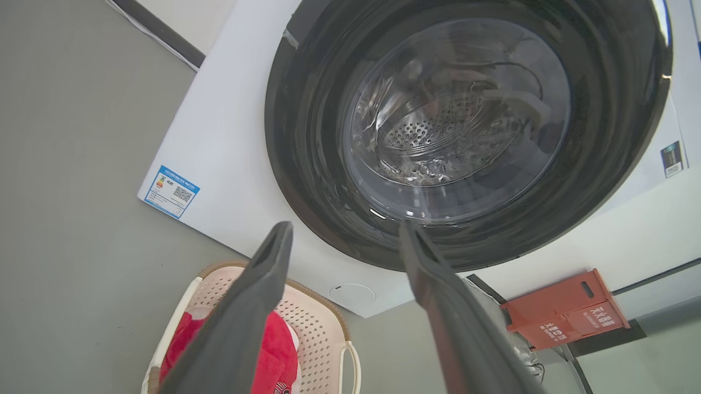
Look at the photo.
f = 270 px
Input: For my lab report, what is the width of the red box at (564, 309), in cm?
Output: approximately 28.1 centimeters
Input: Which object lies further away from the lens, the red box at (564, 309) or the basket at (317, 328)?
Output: the red box
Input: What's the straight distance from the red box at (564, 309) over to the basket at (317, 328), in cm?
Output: approximately 118.7 centimeters
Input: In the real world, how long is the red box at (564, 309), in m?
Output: approximately 0.411 meters
